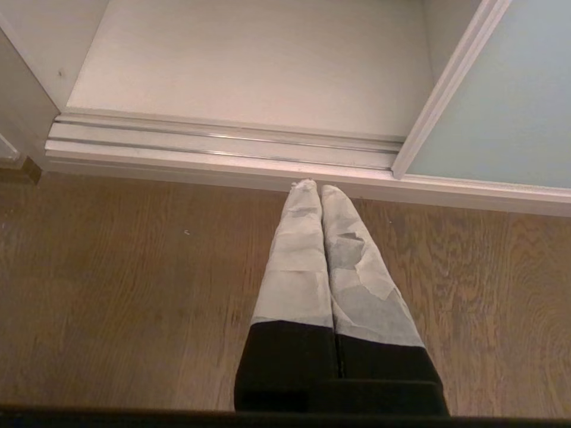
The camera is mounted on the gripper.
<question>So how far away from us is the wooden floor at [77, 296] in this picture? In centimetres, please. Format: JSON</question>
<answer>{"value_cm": 68.2}</answer>
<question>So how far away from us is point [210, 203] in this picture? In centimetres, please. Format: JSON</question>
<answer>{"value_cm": 77.6}</answer>
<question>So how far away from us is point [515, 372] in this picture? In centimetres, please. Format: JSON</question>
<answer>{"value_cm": 68.2}</answer>
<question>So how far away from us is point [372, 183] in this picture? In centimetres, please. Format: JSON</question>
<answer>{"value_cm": 75.6}</answer>
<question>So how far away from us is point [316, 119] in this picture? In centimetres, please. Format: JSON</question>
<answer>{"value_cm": 78.4}</answer>
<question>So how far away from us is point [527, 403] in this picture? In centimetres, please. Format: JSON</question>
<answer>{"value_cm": 66.2}</answer>
